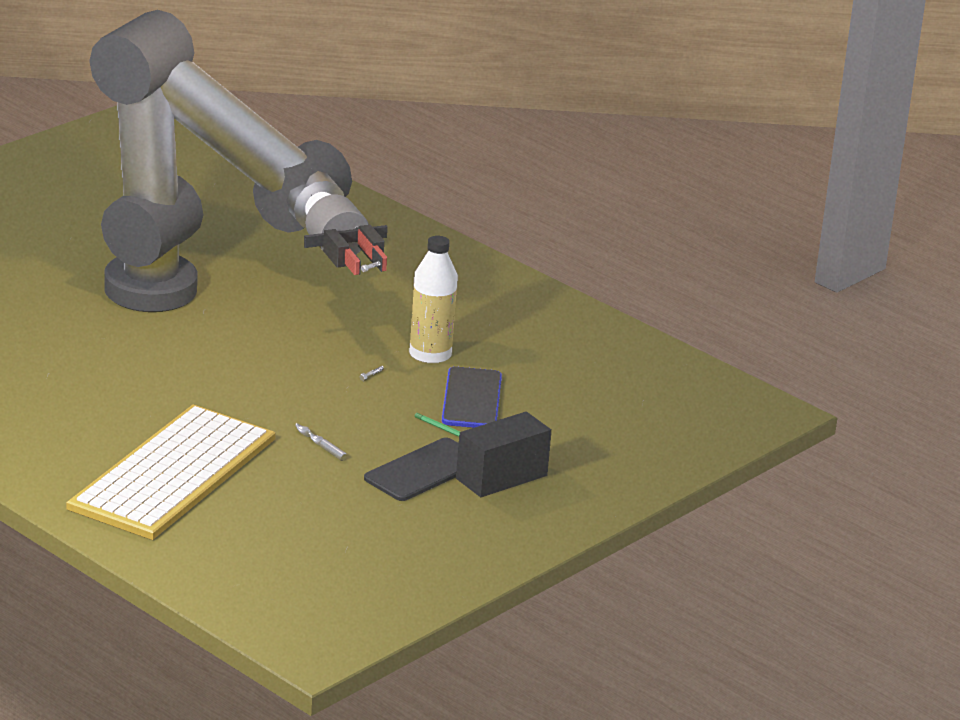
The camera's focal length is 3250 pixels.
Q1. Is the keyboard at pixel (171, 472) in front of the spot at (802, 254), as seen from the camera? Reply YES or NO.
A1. YES.

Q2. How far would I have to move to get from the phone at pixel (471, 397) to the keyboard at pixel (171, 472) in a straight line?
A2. Roughly 47 cm.

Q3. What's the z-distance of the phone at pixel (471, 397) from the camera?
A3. Roughly 444 cm.

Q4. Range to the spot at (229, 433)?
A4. Roughly 430 cm.

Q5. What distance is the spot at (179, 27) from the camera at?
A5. Roughly 450 cm.

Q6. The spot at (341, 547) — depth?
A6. Roughly 410 cm.

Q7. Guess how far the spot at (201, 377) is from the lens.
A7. Roughly 446 cm.

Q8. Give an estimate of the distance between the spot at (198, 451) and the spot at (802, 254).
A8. Roughly 282 cm.

